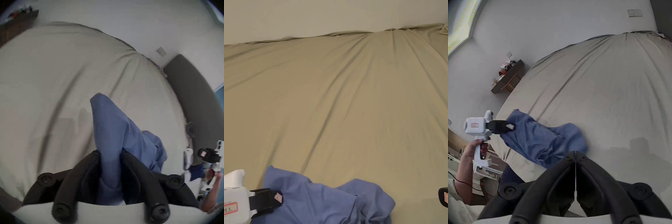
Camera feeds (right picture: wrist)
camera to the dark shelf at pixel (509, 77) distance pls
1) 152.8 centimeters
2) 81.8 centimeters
1)
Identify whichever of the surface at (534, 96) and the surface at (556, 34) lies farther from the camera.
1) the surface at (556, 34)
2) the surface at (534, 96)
1)
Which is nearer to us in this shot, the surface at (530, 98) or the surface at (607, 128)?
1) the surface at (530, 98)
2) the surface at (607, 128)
2)
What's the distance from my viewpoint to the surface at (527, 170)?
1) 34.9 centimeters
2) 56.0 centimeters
1)
